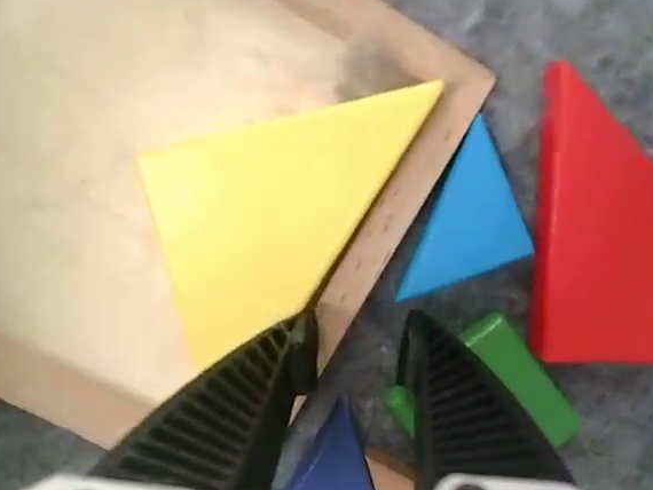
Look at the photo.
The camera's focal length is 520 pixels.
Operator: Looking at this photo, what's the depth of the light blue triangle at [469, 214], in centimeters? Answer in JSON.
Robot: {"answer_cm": 11.5}
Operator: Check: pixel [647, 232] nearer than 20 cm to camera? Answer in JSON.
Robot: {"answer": true}
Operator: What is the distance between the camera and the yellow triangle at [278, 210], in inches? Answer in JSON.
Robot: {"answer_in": 4.6}
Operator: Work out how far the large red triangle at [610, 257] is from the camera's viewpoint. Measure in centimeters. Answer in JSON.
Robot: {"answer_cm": 11.1}
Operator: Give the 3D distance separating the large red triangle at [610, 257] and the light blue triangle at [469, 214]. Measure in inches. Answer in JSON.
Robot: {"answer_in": 1.2}
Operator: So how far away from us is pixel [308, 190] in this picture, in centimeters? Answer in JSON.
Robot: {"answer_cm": 11.7}
